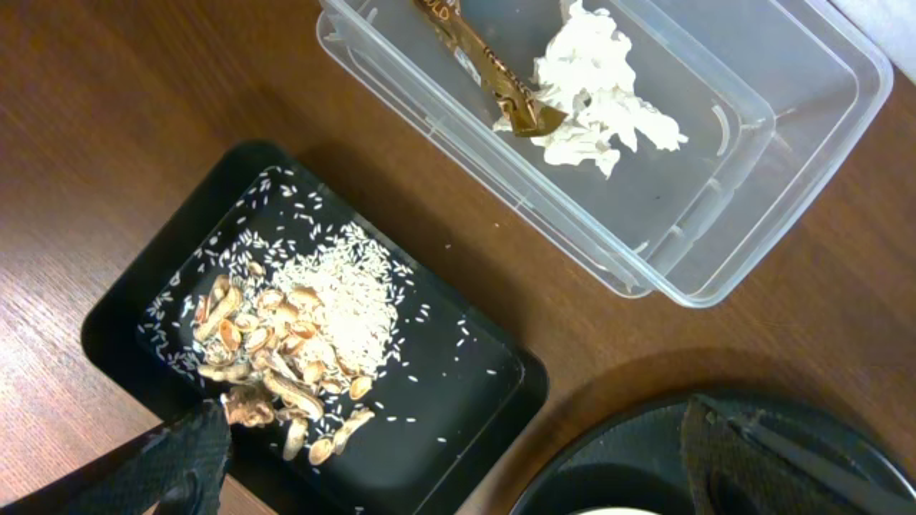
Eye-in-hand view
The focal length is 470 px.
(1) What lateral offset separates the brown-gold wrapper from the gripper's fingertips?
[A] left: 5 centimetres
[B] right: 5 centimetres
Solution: [B]
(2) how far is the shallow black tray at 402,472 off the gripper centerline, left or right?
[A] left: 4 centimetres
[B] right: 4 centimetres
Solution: [A]
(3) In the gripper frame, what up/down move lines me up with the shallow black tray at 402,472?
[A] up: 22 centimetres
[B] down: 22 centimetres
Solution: [B]
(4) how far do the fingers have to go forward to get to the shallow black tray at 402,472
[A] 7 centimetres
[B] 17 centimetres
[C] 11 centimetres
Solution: [B]
